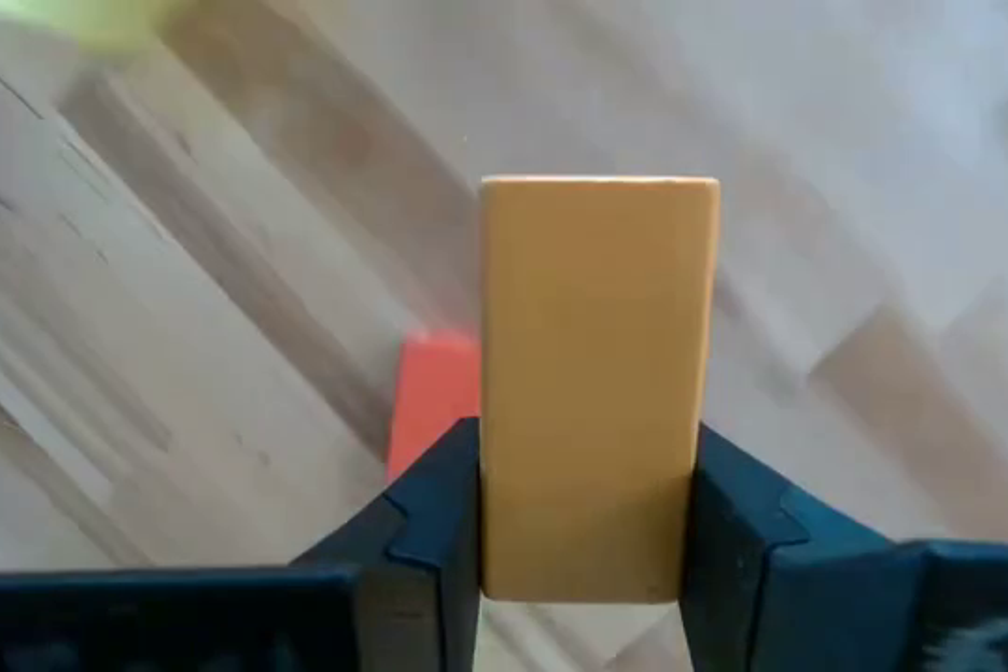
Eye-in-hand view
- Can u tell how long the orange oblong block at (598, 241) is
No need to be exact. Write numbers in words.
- Six centimetres
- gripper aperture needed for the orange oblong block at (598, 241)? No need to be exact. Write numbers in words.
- Three centimetres
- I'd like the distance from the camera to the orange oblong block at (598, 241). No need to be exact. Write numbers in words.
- Seven centimetres
